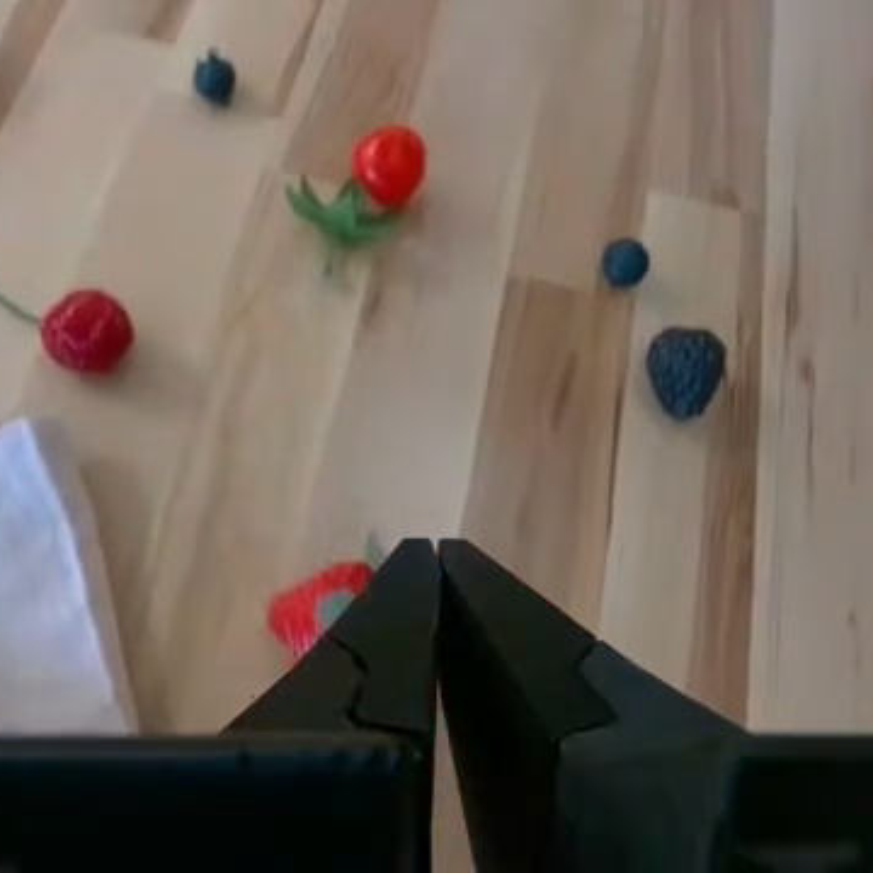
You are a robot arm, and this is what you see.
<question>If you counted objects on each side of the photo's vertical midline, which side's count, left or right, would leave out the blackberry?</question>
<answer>left</answer>
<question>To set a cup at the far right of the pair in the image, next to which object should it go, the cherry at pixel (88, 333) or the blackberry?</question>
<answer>the blackberry</answer>
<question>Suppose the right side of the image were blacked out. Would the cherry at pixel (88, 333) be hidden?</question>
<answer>no</answer>
